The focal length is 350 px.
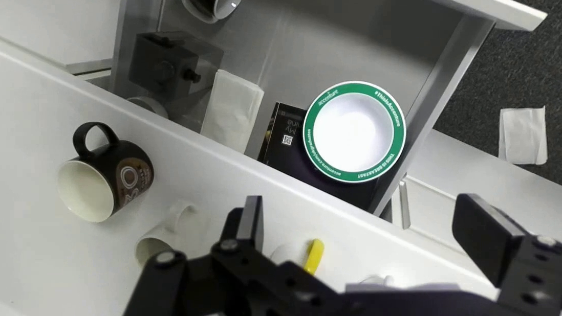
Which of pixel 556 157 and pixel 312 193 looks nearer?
pixel 312 193

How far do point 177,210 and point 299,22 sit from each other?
361 millimetres

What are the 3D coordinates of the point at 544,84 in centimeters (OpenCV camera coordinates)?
(86.1, -24.0, 113.2)

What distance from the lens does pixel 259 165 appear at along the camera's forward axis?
1.646 ft

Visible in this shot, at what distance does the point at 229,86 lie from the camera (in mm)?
638

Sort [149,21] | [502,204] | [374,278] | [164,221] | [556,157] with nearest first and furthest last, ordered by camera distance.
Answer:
[164,221] → [374,278] → [149,21] → [502,204] → [556,157]

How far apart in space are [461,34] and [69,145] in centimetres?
61.7

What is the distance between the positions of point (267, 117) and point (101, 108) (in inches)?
10.88

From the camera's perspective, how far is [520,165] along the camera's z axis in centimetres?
123.0

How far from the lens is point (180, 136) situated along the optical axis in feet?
1.631

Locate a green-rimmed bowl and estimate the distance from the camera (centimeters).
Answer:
[354, 131], 61.4 centimeters

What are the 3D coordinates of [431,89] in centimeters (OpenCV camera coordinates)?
(23.7, -10.8, 54.9)

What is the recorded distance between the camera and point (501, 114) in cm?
119.0

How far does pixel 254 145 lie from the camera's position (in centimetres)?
68.5

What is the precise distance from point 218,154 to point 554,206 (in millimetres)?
995

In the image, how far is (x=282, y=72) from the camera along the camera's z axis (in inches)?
24.42

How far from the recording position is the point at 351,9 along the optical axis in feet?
1.826

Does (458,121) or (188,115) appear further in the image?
(458,121)
